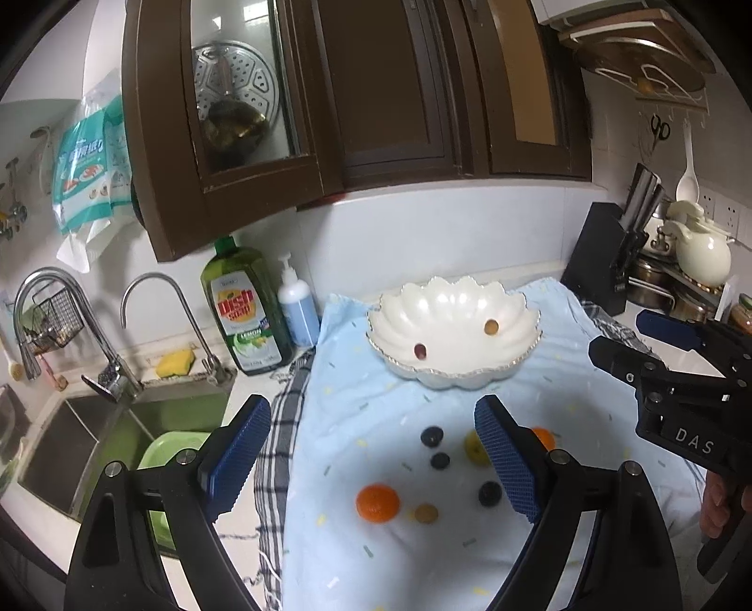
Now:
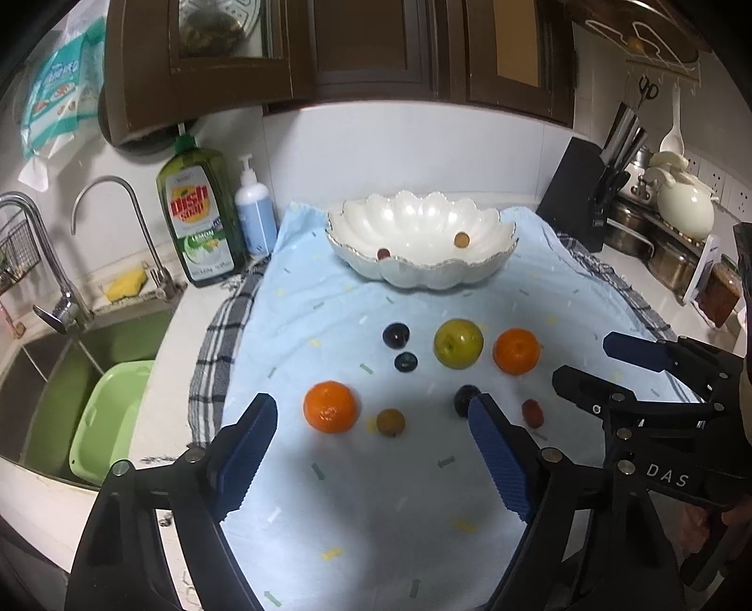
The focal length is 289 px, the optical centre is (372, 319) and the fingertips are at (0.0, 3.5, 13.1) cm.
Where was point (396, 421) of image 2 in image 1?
[430, 513]
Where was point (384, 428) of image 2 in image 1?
[421, 519]
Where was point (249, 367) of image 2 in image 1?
[305, 464]
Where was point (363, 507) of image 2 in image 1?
[403, 577]
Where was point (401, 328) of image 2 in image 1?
[436, 431]
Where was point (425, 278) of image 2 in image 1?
[458, 382]
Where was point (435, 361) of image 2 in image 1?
[465, 459]
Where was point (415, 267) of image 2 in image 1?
[448, 377]
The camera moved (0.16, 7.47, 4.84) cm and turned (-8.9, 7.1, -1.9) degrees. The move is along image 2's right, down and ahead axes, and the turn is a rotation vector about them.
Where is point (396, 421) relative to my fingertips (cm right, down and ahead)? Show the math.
Same point in image 1: (430, 513)
Lens distortion: too large to triangulate
Estimated depth ~ 22.1 cm
Right of the camera ~ 1.9 cm
Down from the camera ~ 8.2 cm
From the fingertips = (right, down, depth) - fingertips = (1.9, 8.2, 22.1) - (0.0, 3.5, 13.1) = (1.9, 4.7, 9.0) cm
Between the fingers? no
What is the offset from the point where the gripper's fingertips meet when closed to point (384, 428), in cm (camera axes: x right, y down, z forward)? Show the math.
Same point in image 1: (421, 519)
Lens distortion: too large to triangulate
Estimated depth ~ 22.0 cm
Right of the camera ~ 0.9 cm
Down from the camera ~ 8.7 cm
From the fingertips = (right, down, depth) - fingertips = (0.9, 8.7, 22.0) - (0.0, 3.5, 13.1) = (0.9, 5.2, 8.9) cm
Between the fingers? no
